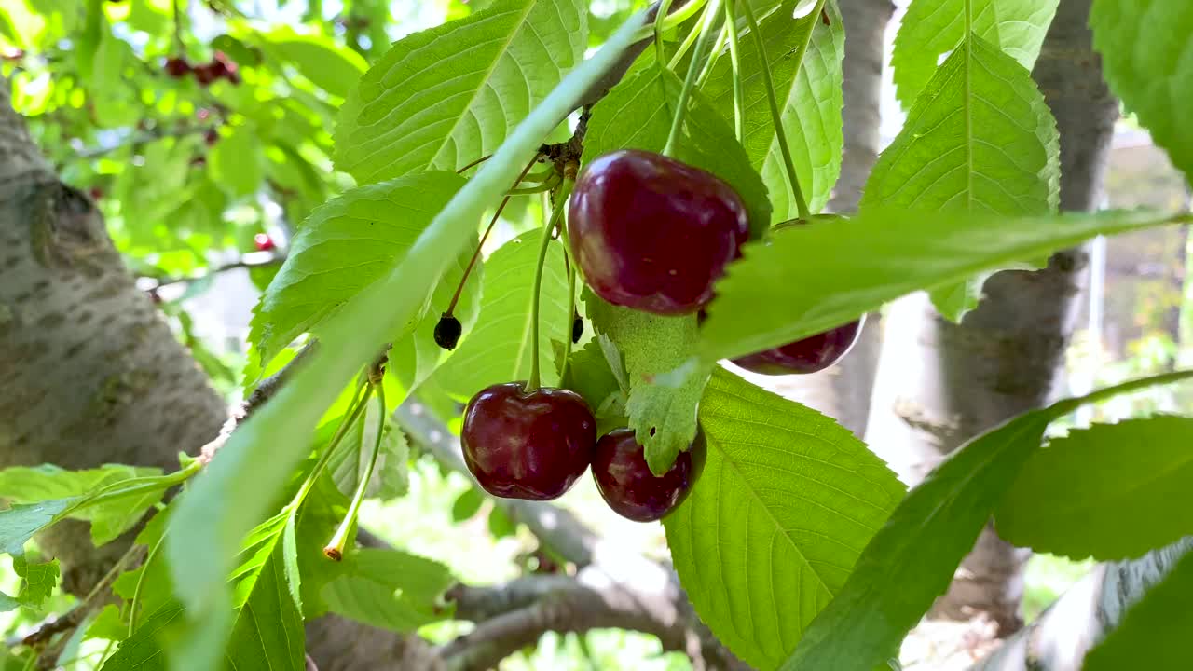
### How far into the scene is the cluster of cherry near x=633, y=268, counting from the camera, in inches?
6.1 inches from the camera.

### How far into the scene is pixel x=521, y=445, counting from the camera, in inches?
8.0 inches from the camera.

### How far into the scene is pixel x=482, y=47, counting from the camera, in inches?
9.6 inches from the camera.

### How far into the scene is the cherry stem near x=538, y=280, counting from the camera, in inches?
8.3 inches from the camera.

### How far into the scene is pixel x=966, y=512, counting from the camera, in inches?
5.9 inches from the camera.

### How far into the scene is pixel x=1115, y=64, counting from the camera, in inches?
5.8 inches from the camera.

